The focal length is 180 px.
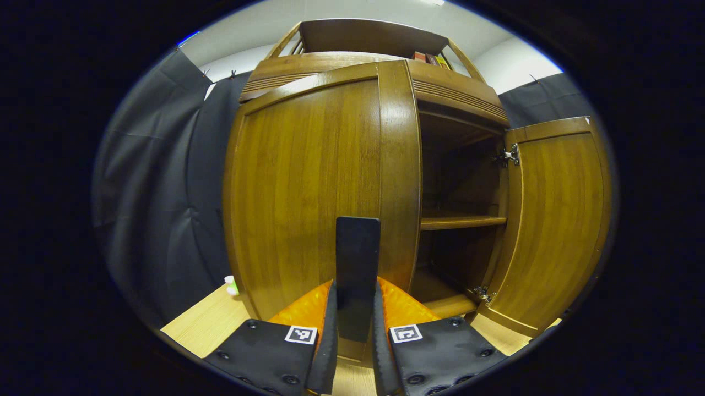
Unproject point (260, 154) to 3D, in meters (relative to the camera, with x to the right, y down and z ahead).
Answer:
(-0.121, -0.069, 0.206)

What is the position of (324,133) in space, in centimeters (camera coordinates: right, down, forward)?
(-2.9, -8.2, 17.5)

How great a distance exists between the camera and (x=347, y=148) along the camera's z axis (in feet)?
0.546

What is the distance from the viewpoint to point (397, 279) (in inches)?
5.47

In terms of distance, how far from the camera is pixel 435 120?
10.86 inches

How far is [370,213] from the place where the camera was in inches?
6.11

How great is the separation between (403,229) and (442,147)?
47.3 cm

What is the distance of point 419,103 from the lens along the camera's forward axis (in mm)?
242

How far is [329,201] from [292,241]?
0.236ft

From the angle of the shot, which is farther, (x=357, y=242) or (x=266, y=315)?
(x=266, y=315)

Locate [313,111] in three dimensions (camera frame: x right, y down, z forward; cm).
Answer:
(-4.4, -11.8, 17.9)

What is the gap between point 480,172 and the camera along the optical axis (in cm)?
35.3

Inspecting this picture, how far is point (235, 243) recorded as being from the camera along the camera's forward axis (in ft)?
0.736

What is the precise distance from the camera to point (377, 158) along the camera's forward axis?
154mm

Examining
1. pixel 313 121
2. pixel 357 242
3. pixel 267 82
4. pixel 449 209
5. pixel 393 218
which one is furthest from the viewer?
pixel 449 209

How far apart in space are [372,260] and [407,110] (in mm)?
145

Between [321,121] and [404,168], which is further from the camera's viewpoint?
[321,121]

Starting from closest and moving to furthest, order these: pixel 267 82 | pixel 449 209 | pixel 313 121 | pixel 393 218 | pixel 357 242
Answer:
pixel 357 242 < pixel 393 218 < pixel 313 121 < pixel 267 82 < pixel 449 209

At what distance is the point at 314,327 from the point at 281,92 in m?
0.288

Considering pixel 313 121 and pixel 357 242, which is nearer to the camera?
pixel 357 242

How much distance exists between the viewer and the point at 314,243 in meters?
0.181

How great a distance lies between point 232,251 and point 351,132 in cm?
26.5

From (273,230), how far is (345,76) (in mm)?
229
